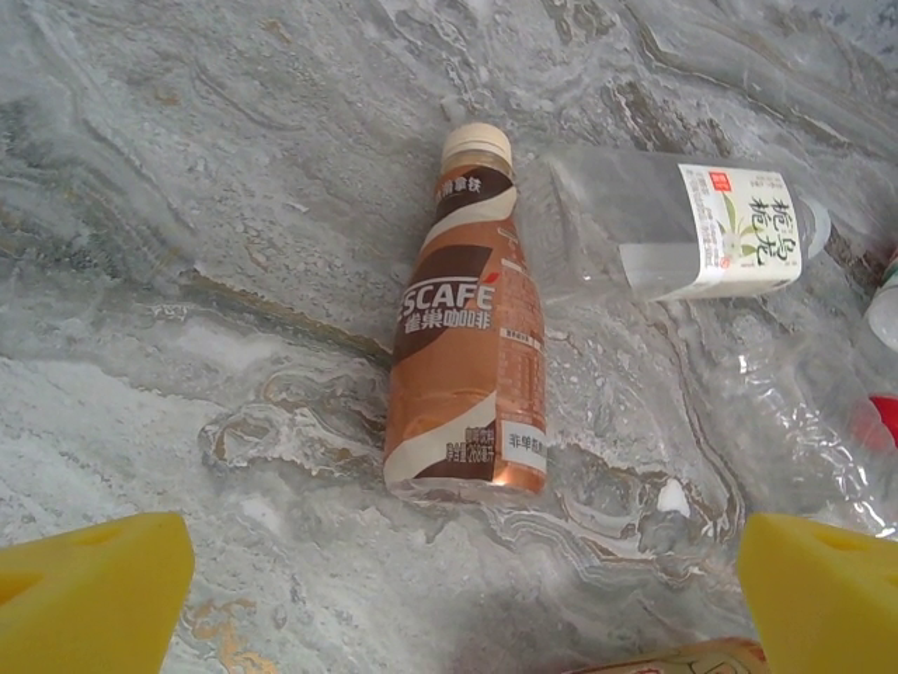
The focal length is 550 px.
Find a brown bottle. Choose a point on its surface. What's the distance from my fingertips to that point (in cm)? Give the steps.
Where the fingertips would meet: pixel (463, 545), depth: about 9.3 cm
Brown bottle: pixel (466, 420), depth: about 18.2 cm
Ahead = object depth - fingertip depth = 18.2 - 9.3 = 8.9 cm
Right of the fingertips: about 0.2 cm
Down from the fingertips: about -0.8 cm
Total distance = sqrt(ahead^2 + right^2 + down^2) = sqrt(8.9^2 + 0.2^2 + (-0.8)^2) = 8.9 cm
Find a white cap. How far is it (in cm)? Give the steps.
Pixel: (472, 136)
Edges: (446, 141), (510, 145)
Size in the image = sqrt((510 - 446)^2 + (145 - 141)^2) = 64 px
Physical size: about 2.9 cm
Depth = focal length * physical size / size in the image = 550 * 2.9 / 64 = 24.9 cm
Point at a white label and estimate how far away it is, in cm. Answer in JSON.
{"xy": [744, 209], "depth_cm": 27.6}
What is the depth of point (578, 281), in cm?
23.7
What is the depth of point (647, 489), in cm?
27.7
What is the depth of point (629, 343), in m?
0.29
